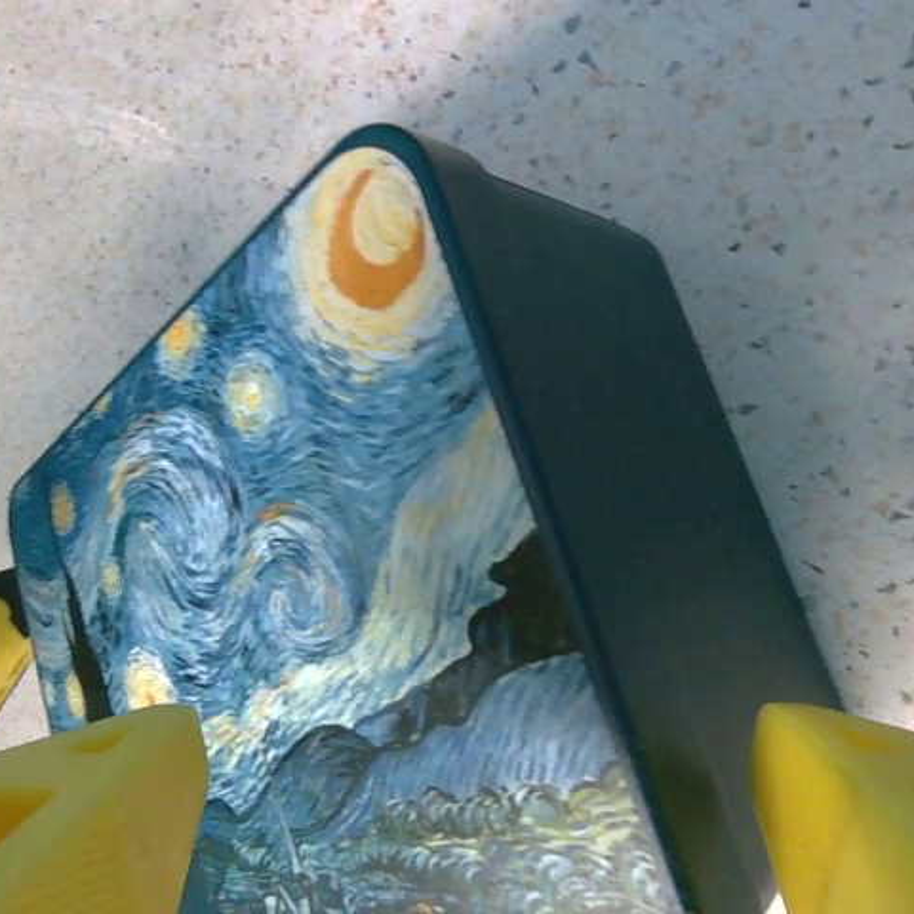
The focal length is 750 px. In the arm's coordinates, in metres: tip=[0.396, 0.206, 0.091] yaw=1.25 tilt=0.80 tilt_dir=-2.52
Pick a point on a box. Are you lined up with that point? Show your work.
Box: pixel (423, 572)
Going straight down, the gripper lands at: (502, 728)
Gap right in the image ≈ -0.013 m
Gap up in the image ≈ 0.020 m
Image right, in the arm's axes = (cos(yaw), sin(yaw)) = (cos(1.25), sin(1.25)) = (0.315, 0.949)
Image up, in the arm's axes = (-sin(yaw), cos(yaw)) = (-0.949, 0.315)
Move = gap right * image right + gap up * image up = -0.013 * (0.315, 0.949) + 0.020 * (-0.949, 0.315) = (-0.023, -0.006) m
Goal = tip + move = (0.396, 0.206) + (-0.023, -0.006) = (0.373, 0.200) m
Length of the move = sqrt((-0.023)^2 + (-0.006)^2) = 0.024 m
Lined up (within 0.02 m)? 0.024 >= 0.02, so no
